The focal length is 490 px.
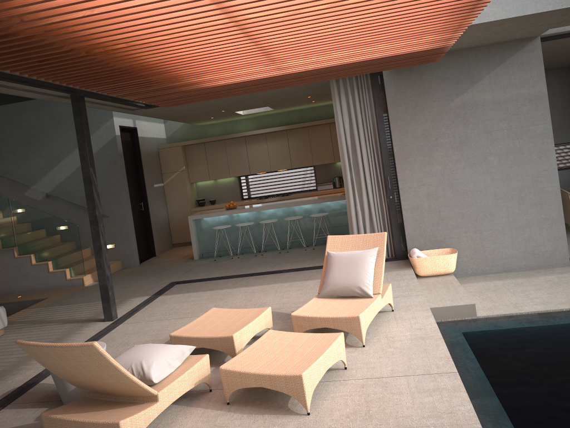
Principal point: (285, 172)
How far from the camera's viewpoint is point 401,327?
4719mm

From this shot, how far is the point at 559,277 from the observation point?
653cm

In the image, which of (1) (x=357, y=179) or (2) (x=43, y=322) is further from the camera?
(1) (x=357, y=179)

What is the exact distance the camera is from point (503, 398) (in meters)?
3.78

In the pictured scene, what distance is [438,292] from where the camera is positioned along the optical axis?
242 inches

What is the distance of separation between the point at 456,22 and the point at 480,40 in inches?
92.8

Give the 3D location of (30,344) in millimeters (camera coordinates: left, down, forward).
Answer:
(1619, 1089, 3127)

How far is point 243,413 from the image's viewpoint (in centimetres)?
350

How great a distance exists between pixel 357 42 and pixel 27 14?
2.99m

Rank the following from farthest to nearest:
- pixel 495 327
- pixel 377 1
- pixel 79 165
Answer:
pixel 79 165 → pixel 495 327 → pixel 377 1

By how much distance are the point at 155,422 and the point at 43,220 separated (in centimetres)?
662

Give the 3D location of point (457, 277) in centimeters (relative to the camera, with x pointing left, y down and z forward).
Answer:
(-252, 153, 719)

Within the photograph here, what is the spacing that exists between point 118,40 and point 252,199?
8.97 m

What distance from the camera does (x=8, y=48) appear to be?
3.45 metres

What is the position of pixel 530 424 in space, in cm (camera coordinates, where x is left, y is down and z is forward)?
(-169, 173, 339)

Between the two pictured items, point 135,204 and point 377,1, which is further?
point 135,204

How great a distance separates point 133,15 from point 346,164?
501 cm

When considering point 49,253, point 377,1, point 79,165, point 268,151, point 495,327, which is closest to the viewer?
point 377,1

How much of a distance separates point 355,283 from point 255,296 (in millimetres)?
2049

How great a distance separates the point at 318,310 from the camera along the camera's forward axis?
4731 mm

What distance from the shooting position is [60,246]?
905cm

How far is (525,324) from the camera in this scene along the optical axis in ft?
16.9

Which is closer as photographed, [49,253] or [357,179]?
[357,179]
